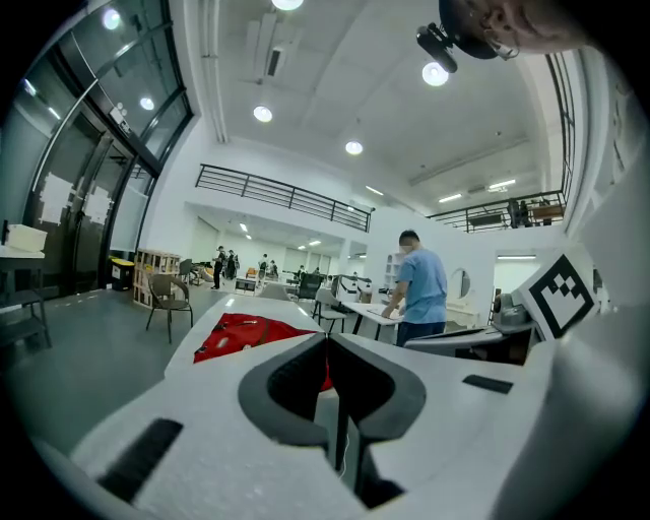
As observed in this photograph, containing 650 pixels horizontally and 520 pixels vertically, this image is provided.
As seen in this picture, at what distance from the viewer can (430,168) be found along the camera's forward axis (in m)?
4.949

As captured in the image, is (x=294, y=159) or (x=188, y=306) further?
(x=294, y=159)

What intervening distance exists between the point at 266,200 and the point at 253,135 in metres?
2.302

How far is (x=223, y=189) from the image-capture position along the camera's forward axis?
3995mm

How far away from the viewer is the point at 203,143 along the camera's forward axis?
3.134m

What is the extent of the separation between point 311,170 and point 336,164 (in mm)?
1022

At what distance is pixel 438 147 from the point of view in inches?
155.10

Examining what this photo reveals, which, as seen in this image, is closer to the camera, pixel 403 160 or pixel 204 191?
pixel 204 191

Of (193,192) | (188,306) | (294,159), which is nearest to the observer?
(188,306)

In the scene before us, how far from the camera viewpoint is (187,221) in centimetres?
377.9

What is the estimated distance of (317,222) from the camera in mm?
4952

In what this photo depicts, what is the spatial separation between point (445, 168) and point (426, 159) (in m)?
0.888

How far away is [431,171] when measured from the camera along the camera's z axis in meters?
5.066

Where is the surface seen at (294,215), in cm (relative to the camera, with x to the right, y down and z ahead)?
(-98.5, -137.7, 467.9)

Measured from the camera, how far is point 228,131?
3579 mm

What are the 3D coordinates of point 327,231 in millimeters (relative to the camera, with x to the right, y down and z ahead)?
(75, -952, 5070)

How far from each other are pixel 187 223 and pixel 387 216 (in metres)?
6.481

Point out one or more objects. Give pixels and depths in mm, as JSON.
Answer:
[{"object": "red bag", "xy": [250, 333], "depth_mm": 401}]
